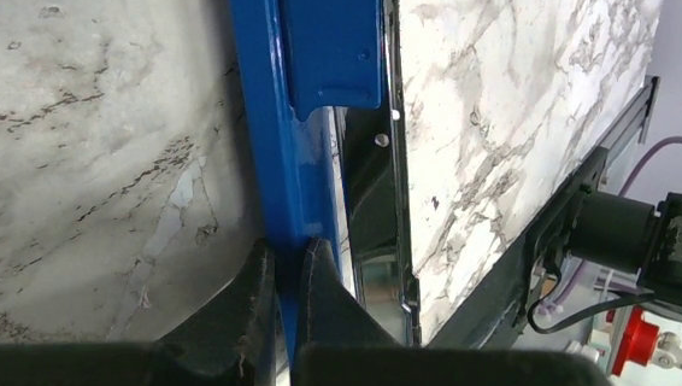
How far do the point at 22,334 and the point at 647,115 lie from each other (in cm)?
76.7

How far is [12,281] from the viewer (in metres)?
0.098

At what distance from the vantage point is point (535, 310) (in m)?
0.467

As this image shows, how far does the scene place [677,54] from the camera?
639mm

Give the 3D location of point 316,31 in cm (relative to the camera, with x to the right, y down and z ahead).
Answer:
(-0.6, -3.5, 11.4)

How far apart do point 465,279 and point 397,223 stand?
163 mm

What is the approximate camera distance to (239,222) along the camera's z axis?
144 millimetres

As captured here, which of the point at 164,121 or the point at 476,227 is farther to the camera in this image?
the point at 476,227

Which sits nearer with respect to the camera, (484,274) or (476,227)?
(476,227)

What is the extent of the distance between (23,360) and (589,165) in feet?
1.740

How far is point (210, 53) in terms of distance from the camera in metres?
0.120

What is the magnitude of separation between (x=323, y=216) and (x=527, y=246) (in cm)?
29.6

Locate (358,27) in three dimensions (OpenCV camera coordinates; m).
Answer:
(0.004, -0.036, 0.113)

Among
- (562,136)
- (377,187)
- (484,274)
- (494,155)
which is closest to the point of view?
(377,187)

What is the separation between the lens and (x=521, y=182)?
0.349 m

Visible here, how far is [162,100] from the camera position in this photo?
0.372 ft

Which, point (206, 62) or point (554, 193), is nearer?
point (206, 62)

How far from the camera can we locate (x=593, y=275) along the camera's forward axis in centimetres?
60.2

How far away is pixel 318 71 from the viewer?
119 mm

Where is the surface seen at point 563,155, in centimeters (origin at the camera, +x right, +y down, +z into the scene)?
(17.6, -3.0, 42.1)

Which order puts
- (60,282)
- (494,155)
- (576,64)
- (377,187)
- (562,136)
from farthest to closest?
(562,136)
(576,64)
(494,155)
(377,187)
(60,282)

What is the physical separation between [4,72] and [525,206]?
1.142 feet

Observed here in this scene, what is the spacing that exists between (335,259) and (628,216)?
368 millimetres
